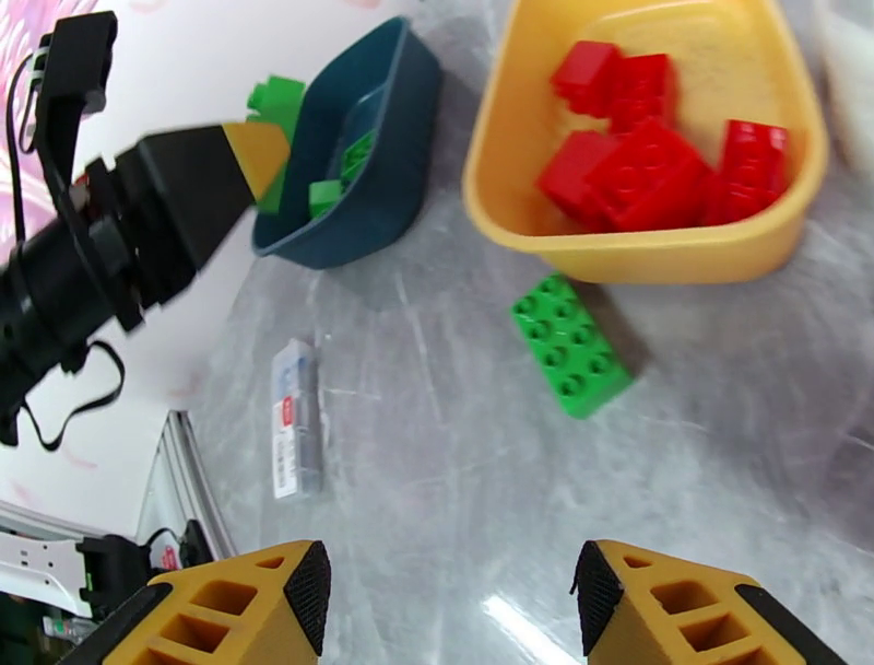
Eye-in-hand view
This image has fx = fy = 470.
**Working left-to-right across the frame, which of the loose green brick seen at 571,345 and the small white-and-red tag seen at 288,415 gets handled last, the loose green brick seen at 571,345 or the small white-and-red tag seen at 288,415? Answer in JSON.**
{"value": "the loose green brick"}

**Suppose the image is rotated so its right edge becomes the top edge. Would the loose green brick seen at 571,345 be below or above the small white-and-red tag seen at 288,415? Answer in JSON.**
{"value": "above"}

**Would an on-camera flash light the loose green brick seen at 571,345 more strongly than the small white-and-red tag seen at 288,415? Answer in JSON.**
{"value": "yes"}

**To make 'the small white-and-red tag seen at 288,415 is ___ the camera than the loose green brick seen at 571,345' true, which would you put in the blank, farther from or closer to? Answer in JSON.**
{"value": "farther from"}

